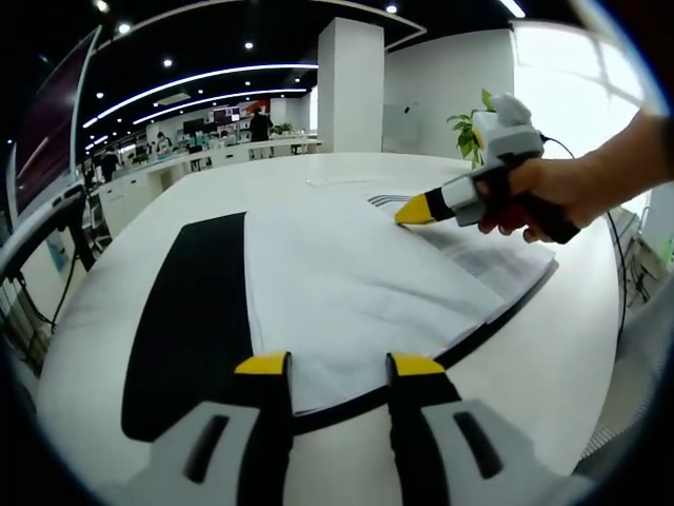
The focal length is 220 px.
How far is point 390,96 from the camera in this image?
9.937 feet

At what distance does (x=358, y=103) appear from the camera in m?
2.383

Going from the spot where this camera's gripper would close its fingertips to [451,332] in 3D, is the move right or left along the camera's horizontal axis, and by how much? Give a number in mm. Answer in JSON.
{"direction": "right", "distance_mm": 71}

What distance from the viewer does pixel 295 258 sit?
0.686 ft

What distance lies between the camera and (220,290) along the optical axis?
17.2 cm

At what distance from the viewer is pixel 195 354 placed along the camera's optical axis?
11.4cm

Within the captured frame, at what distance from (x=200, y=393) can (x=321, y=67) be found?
346.7 cm

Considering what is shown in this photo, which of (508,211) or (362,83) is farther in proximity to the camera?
(362,83)

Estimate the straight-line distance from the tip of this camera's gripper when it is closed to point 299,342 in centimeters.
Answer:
3.2

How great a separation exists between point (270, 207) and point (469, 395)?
13.63 inches

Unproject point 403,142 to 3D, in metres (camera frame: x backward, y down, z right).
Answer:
(-3.032, -1.705, 0.995)

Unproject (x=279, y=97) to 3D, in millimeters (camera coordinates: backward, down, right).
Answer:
(-5303, -4678, -1805)

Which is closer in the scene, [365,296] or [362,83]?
[365,296]

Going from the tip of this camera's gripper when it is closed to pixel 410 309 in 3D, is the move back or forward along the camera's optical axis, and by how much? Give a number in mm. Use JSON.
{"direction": "forward", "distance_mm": 33}

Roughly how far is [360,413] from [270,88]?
23.403 feet

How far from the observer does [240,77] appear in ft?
13.192

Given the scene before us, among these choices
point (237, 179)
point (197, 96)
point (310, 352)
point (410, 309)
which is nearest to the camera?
point (310, 352)

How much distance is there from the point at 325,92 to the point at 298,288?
120.88 inches

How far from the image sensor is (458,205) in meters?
0.179

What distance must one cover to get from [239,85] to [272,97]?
1.114m

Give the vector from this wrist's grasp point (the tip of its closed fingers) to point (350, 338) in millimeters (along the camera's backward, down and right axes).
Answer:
(-16, -5, 3)

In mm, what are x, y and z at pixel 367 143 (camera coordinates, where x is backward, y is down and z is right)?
(-2735, -1478, 371)

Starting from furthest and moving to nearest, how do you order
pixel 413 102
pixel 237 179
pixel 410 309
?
pixel 413 102
pixel 237 179
pixel 410 309

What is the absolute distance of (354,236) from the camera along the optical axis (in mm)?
241

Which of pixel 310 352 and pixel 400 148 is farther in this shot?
pixel 400 148

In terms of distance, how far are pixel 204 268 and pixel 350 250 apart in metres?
0.152

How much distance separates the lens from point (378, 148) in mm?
2850
